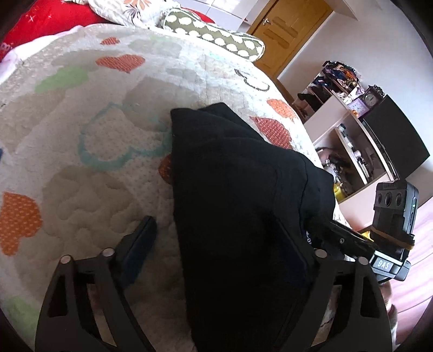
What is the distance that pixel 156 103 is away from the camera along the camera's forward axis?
0.596 feet

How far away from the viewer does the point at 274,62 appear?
2.349 metres

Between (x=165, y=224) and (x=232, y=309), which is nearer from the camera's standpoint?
(x=232, y=309)

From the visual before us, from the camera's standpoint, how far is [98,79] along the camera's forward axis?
0.161 metres

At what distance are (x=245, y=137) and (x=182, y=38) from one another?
1.673ft

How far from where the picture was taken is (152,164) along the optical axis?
138mm

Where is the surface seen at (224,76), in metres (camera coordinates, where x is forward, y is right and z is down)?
(0.321, 0.022, -0.222)

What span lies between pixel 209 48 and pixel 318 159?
47.5 cm

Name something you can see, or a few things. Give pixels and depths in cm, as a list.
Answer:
- quilt (81,140): 11.4 cm

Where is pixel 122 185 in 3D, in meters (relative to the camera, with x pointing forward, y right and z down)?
(0.116, -0.071, 0.007)

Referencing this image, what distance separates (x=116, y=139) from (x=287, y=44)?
322.3cm

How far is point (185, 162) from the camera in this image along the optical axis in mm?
119

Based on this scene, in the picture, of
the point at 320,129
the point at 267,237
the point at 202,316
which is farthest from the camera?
the point at 320,129

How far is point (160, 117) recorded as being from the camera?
0.172 metres

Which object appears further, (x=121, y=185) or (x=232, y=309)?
(x=121, y=185)

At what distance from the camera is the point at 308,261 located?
6.2 cm

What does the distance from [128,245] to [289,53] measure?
3.375m

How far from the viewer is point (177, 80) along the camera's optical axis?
23.0 centimetres
